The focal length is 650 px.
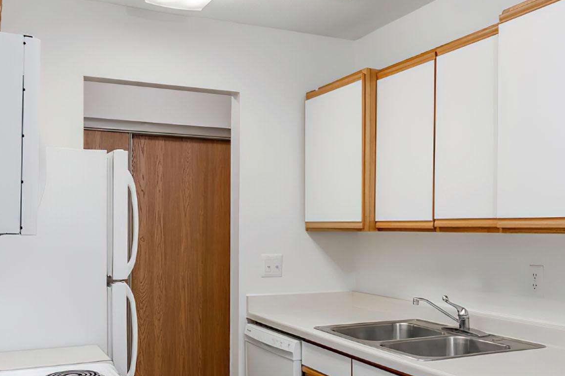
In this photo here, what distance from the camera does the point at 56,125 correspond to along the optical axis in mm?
3236

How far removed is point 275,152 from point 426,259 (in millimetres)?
1045

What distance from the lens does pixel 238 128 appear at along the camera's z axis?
362 centimetres

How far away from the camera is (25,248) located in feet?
8.50

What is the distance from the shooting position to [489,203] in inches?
91.8

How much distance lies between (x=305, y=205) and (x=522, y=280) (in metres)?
1.45

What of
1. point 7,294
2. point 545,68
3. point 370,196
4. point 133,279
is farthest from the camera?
point 133,279

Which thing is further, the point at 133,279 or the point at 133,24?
the point at 133,279

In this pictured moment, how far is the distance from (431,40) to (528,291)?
1349mm

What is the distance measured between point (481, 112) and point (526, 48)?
319mm

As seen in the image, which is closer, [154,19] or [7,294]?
[7,294]

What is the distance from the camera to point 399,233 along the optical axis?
3391mm

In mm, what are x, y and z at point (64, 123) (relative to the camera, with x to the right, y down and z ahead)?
(-1004, -288, 3249)

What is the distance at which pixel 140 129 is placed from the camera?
446cm

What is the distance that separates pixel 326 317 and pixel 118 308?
0.95 meters

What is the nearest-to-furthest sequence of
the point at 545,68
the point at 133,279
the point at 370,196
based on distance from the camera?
the point at 545,68
the point at 370,196
the point at 133,279

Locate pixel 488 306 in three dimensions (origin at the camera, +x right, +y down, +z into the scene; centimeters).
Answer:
(89, 51, 271)

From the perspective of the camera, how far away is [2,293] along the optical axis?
2546 mm

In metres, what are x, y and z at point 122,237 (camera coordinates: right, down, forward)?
(-0.64, 0.21, 2.73)

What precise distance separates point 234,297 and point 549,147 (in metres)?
2.03

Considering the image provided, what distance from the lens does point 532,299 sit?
2.47 metres

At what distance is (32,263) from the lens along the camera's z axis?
2.60m
